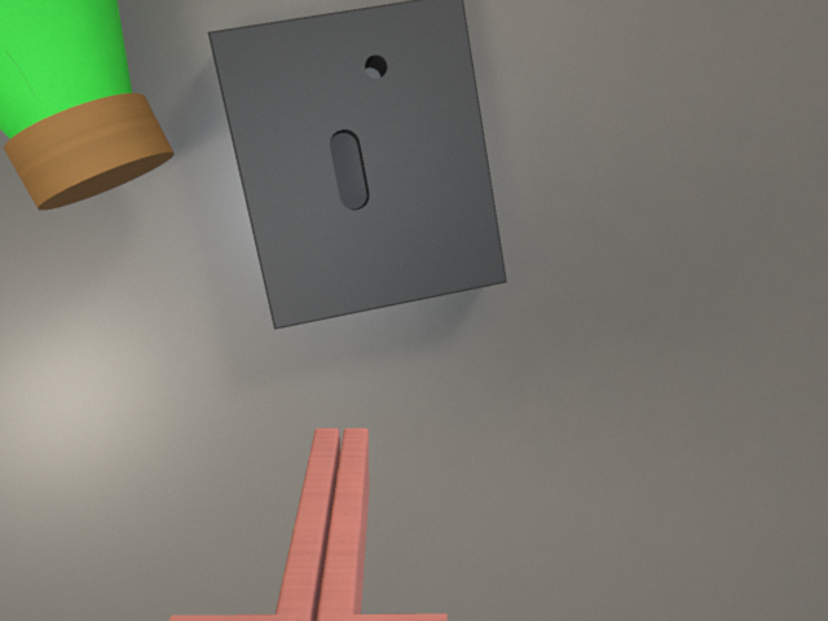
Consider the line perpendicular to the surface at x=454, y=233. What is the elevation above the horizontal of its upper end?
90°
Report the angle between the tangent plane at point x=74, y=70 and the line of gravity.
55°
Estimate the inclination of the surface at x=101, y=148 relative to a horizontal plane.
21°
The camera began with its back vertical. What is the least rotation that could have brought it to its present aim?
77°
